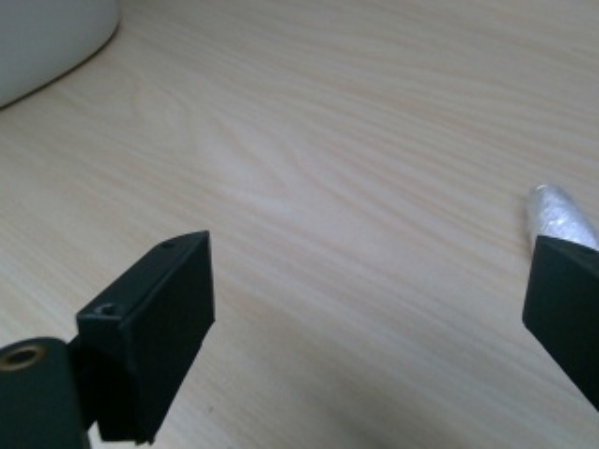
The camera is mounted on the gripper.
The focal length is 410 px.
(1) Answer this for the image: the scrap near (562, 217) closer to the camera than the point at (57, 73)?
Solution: yes
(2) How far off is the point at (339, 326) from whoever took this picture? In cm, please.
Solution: 15.9 cm
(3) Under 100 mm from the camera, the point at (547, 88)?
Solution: no
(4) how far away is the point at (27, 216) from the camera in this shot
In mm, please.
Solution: 196 mm
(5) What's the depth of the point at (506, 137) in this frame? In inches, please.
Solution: 8.1 in
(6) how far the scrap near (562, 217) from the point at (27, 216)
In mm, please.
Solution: 236 mm
